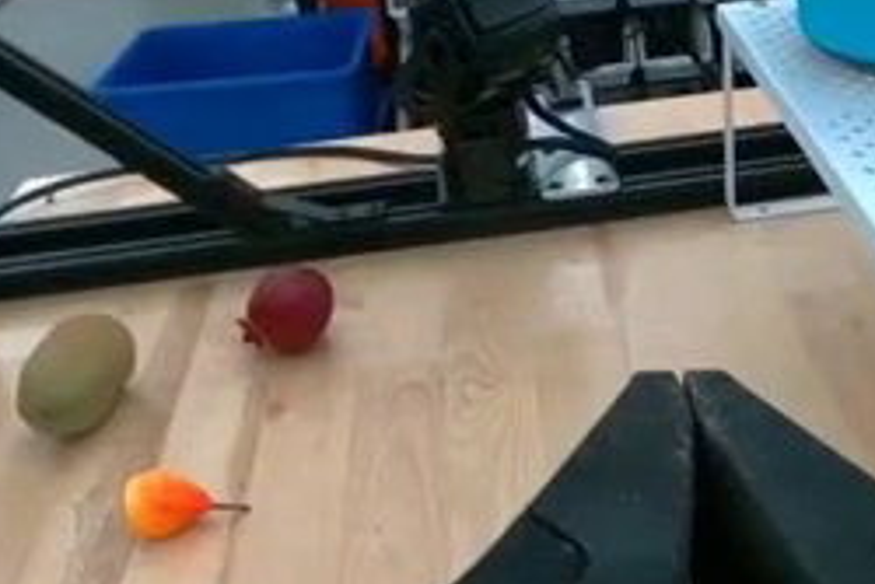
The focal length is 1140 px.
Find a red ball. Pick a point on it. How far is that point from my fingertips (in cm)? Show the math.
Where the fingertips would meet: at (675, 418), depth ≈ 10.9 cm
Red ball: at (292, 302), depth ≈ 60.8 cm
Forward = object depth - fingertip depth = 60.8 - 10.9 = 49.9 cm
Right of the fingertips ≈ -15.7 cm
Down from the fingertips ≈ 2.3 cm
Total distance = √(forward² + right² + down²) = √(49.9² + (-15.7)² + 2.3²) = 52.4 cm
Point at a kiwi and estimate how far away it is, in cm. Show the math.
Position in the image: (75, 375)
Opposite edges: (38, 433), (114, 319)
Size in pixels = √((114 - 38)² + (433 - 319)²) = 137 px
Physical size ≈ 6.8 cm
Distance = focal length · physical size / size in pixels = 1140 · 6.8 / 137 = 56.6 cm
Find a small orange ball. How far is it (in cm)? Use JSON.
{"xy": [166, 501], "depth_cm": 49.5}
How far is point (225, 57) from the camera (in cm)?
245.4
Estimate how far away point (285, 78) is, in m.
2.225
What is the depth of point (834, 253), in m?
0.659
